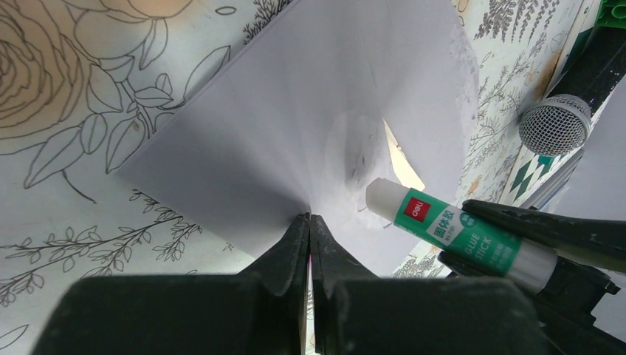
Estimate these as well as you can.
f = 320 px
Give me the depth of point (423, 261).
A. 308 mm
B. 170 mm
A.
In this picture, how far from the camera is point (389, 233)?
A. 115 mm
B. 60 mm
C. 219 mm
C.
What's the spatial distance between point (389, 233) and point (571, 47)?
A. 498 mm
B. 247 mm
B.
